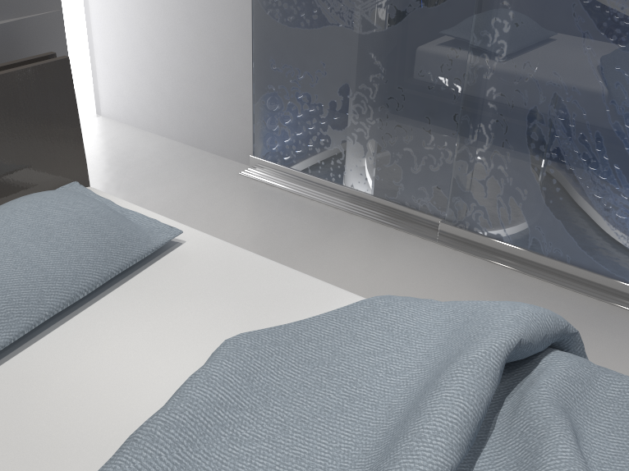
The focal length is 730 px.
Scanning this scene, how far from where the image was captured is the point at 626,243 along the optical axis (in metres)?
2.55

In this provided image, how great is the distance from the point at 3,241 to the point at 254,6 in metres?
1.76

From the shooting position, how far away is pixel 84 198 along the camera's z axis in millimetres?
1986

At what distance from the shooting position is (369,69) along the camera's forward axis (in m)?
2.91

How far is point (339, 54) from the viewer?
117 inches

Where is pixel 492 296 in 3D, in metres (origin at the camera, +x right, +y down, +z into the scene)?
(0.65, 0.22, 2.64)

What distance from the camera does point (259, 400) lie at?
1469mm

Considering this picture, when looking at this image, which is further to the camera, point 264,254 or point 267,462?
point 264,254

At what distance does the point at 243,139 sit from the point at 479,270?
52.9 inches

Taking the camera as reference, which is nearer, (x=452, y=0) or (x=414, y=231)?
(x=452, y=0)

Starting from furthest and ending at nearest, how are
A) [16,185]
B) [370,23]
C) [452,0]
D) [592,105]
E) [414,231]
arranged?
[414,231], [370,23], [452,0], [592,105], [16,185]

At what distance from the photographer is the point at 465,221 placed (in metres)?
2.90

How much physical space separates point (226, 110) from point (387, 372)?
220 cm

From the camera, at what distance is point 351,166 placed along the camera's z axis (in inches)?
124

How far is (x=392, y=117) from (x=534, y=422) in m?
1.78

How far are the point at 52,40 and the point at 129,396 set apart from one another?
4.52 ft

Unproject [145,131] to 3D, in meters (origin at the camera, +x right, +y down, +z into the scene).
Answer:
(-0.89, -0.55, 3.87)

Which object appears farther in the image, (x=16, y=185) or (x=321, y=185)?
(x=321, y=185)

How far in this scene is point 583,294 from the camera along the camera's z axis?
2.66 metres

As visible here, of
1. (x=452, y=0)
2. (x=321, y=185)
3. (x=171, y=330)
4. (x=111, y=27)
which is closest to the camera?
(x=171, y=330)

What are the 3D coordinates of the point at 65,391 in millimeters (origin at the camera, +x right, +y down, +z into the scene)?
(-512, 322, 1533)

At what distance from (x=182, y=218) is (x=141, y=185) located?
1.22 ft

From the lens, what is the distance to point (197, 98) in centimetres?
357
